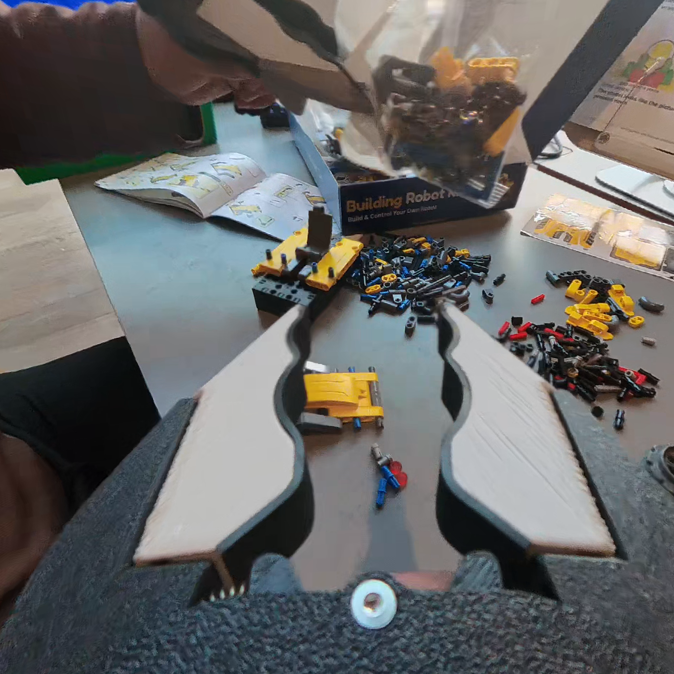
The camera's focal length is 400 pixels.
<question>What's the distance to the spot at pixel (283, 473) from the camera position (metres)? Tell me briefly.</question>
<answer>It's 0.075 m away.</answer>
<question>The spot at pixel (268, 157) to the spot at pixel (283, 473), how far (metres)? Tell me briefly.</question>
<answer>Roughly 0.636 m in a straight line.</answer>
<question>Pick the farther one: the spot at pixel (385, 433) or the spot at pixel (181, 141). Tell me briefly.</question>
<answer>The farther one is the spot at pixel (181, 141).</answer>
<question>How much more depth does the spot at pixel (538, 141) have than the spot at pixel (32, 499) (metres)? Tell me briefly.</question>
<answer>Estimated 0.110 m.</answer>
